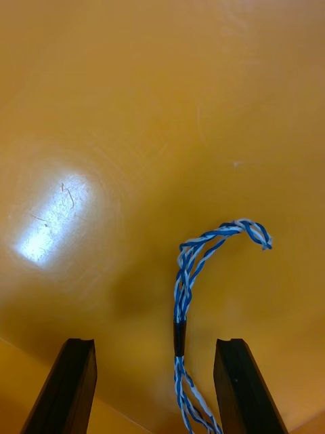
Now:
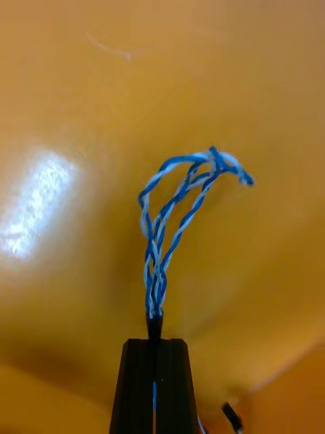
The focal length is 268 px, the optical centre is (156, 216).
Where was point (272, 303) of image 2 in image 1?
[314, 351]
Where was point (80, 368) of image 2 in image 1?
[138, 391]
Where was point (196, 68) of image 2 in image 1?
[281, 173]
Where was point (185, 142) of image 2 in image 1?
[265, 221]
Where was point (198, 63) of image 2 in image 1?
[284, 169]
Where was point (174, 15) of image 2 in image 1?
[272, 138]
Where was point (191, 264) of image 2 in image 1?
[252, 312]
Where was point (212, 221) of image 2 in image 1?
[275, 280]
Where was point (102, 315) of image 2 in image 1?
[170, 346]
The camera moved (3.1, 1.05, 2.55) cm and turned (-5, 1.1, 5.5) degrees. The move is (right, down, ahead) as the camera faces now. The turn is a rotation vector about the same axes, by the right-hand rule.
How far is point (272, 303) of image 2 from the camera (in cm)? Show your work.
Match in image 1: (314, 351)
Lens distortion: small
Corrected for the turn = (314, 351) rotated by (5, -1.1, -5.5) degrees = (312, 307)
Shift in x = 312 - 272 = 40 px
Pixels from centre = 312 - 156 = 156 px
Depth = (focal length * move right - pixels from centre * move ahead) / shift = (268 * 3.1 - 156 * 2.55) / 40 = (830.8 - 397.8) / 40 = 433 / 40 = 10.8 cm
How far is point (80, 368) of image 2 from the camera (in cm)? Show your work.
Match in image 1: (138, 391)
Lens distortion: small
Corrected for the turn = (138, 391) rotated by (5, -1.1, -5.5) degrees = (149, 361)
Shift in x = 149 - 80 = 69 px
Pixels from centre = 149 - 156 = -7 px
Depth = (focal length * move right - pixels from centre * move ahead) / shift = (268 * 3.1 - (-7) * 2.55) / 69 = (830.8 - (-17.85)) / 69 = 848.65 / 69 = 12.3 cm
